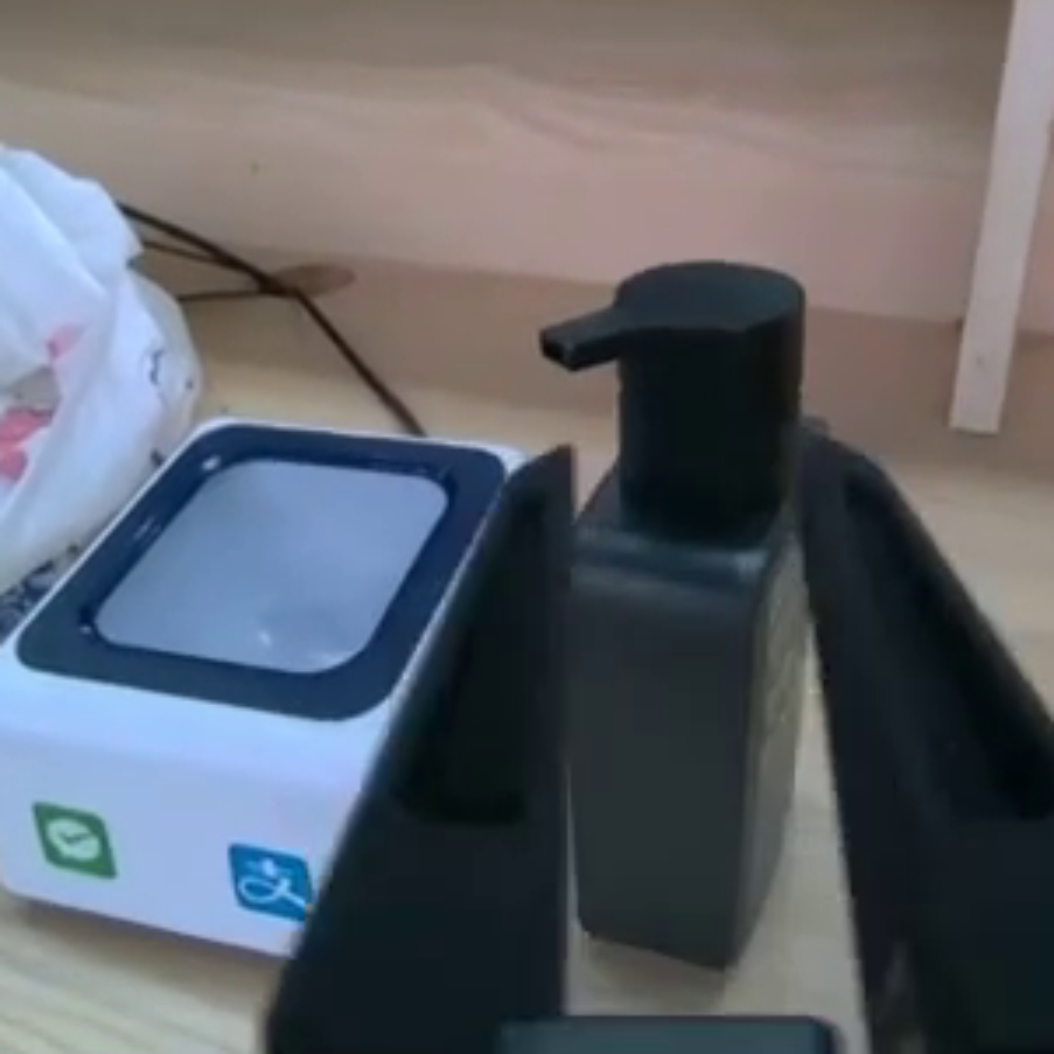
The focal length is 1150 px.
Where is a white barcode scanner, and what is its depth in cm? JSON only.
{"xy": [180, 702], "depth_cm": 22.2}
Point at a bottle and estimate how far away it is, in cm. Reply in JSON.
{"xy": [688, 635], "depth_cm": 18.3}
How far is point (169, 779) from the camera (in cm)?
21.7
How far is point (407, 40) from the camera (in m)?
0.539
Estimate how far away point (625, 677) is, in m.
0.190
